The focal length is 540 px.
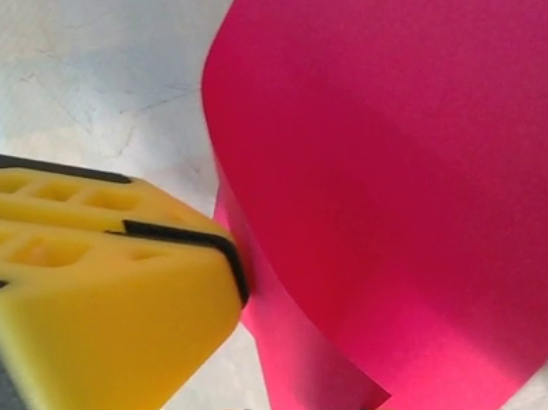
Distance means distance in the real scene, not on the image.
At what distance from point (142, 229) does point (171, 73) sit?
0.247 ft

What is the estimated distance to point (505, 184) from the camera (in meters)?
0.088

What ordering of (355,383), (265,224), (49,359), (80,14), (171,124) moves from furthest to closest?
(80,14)
(171,124)
(265,224)
(355,383)
(49,359)

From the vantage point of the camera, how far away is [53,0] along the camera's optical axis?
21.8cm

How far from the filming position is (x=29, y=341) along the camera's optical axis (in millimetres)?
75

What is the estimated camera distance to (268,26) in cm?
12.3

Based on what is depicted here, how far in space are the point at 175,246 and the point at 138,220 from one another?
0.52 inches

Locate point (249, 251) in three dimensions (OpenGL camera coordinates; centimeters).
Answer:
(-0.5, -0.9, -10.5)

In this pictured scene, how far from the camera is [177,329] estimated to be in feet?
0.293

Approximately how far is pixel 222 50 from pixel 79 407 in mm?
91

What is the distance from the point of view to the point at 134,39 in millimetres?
175

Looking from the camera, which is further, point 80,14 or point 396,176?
point 80,14

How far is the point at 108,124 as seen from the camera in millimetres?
213

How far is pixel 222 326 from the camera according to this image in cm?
9.6

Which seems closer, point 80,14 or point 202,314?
point 202,314

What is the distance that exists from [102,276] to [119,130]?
13.4 centimetres

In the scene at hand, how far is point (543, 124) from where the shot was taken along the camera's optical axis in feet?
0.264

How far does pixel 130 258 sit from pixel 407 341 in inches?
2.31

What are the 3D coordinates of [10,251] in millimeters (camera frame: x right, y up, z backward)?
(-41, -7, -85)

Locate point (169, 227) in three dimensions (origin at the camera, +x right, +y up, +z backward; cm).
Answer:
(-2.0, -0.4, -10.2)

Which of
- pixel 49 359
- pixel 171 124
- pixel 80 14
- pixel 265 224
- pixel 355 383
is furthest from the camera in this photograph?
pixel 80 14

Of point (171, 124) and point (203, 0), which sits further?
point (171, 124)

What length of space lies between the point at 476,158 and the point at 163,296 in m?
0.057
